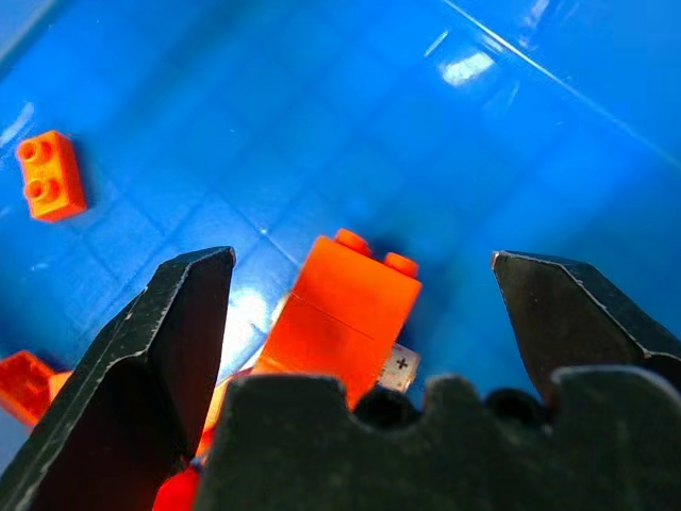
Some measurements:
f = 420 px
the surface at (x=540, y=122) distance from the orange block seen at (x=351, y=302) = 9.1 cm
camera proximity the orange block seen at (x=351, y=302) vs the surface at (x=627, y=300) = The surface at (x=627, y=300)
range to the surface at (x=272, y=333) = 10.8 cm
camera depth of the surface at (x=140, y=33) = 17.3 cm
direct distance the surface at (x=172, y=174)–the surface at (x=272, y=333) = 8.6 cm
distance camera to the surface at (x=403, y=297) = 10.6 cm
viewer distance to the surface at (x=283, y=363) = 10.6 cm
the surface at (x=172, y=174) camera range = 15.9 cm
